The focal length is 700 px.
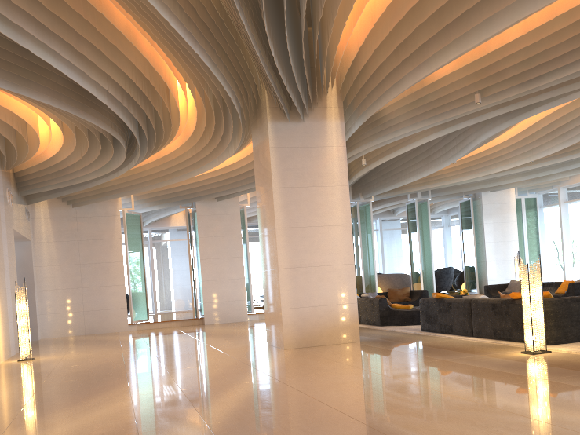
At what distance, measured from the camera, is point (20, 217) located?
16740 mm

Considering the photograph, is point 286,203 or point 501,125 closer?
point 286,203

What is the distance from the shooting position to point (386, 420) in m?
4.78

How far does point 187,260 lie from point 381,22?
20.1 metres

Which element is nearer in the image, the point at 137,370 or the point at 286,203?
the point at 137,370

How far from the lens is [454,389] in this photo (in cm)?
584

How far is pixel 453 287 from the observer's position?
90.6 ft

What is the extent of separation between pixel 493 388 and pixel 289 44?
179 inches

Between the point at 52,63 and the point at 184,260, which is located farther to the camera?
the point at 184,260

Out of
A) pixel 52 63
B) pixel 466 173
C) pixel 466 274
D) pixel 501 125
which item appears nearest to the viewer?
pixel 52 63

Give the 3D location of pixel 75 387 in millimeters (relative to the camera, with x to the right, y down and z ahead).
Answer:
(-2462, 1956, 8032)

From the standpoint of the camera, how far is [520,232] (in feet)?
76.3

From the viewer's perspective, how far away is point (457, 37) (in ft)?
25.6

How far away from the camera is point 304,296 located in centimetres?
1079

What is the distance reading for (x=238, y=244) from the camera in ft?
66.8

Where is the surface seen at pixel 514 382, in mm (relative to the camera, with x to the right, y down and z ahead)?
(1972, 1446, 5905)

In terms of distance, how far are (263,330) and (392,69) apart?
811 centimetres

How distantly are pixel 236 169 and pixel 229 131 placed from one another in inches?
193

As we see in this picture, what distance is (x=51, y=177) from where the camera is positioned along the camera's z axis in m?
15.8

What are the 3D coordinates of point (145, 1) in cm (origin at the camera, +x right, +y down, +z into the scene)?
(-128, -190, 652)

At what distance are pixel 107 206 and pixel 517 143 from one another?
1110 cm

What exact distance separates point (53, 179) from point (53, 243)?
3958 mm

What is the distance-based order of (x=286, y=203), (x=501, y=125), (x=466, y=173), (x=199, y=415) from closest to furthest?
(x=199, y=415) < (x=286, y=203) < (x=501, y=125) < (x=466, y=173)
